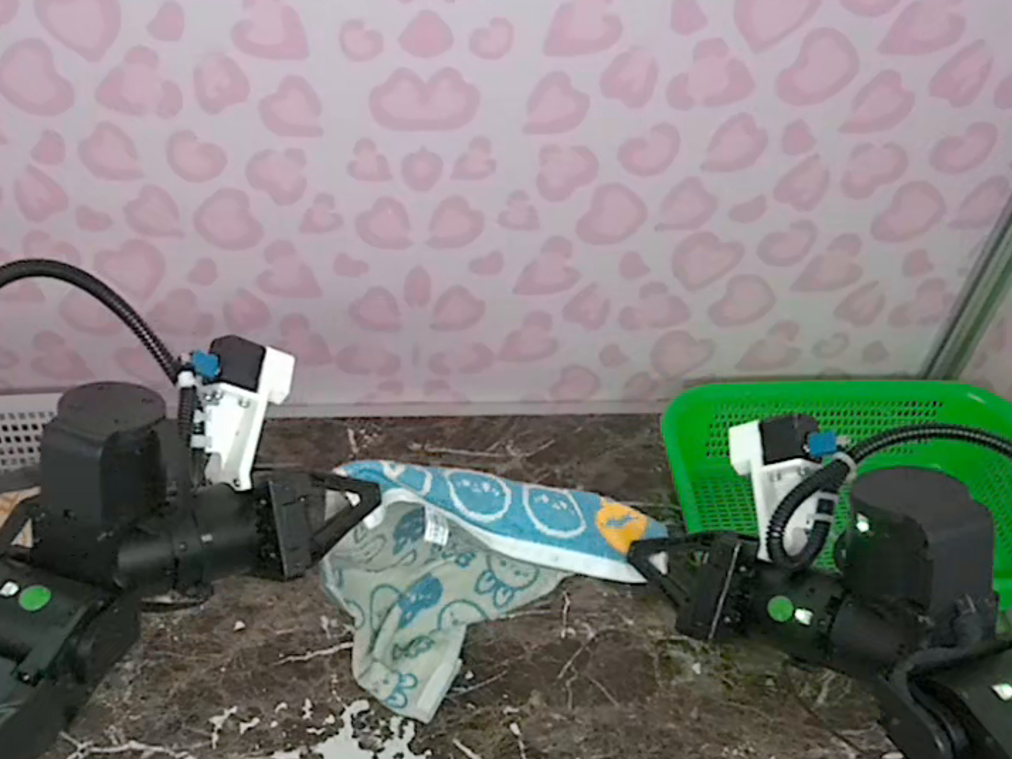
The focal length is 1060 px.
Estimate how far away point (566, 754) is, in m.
0.96
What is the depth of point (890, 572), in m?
0.56
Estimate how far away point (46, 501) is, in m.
0.55
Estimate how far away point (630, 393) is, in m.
1.26
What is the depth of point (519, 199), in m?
1.06
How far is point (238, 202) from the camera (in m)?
1.06
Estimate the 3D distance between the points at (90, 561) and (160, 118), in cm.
57.8
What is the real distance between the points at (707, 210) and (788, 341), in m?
0.22
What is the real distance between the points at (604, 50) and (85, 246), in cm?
54.2
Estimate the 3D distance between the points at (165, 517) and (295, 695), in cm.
42.8
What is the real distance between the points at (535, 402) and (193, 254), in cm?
43.6
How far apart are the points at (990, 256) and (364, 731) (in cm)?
80.1
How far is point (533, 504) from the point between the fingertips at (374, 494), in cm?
11.3
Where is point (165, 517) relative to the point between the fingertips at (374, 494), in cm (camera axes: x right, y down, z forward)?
-12.1, 1.4, -9.6
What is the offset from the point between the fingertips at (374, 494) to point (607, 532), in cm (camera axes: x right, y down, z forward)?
16.5, 2.7, 4.6
